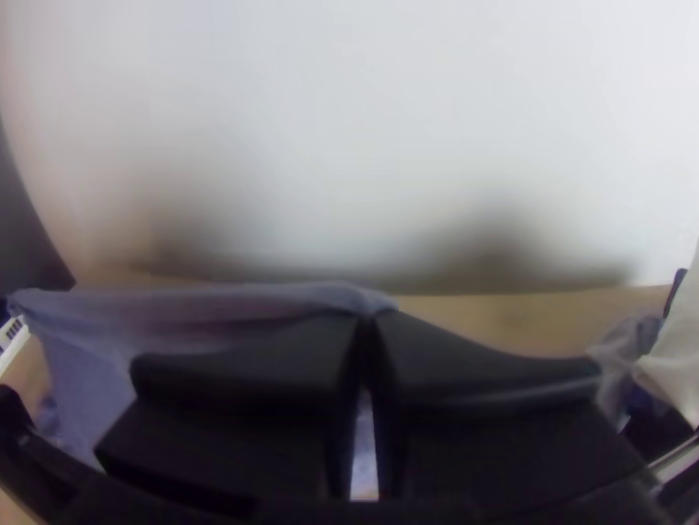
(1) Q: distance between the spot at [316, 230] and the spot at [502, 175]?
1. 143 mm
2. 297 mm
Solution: 2. 297 mm
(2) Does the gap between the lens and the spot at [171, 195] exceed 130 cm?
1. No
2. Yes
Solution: 1. No
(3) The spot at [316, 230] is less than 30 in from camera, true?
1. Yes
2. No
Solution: 1. Yes
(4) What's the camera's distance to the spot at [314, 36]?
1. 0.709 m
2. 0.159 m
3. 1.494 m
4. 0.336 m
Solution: 4. 0.336 m
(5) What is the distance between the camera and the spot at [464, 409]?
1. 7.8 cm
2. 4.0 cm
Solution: 2. 4.0 cm
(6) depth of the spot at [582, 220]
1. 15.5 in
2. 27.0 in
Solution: 1. 15.5 in
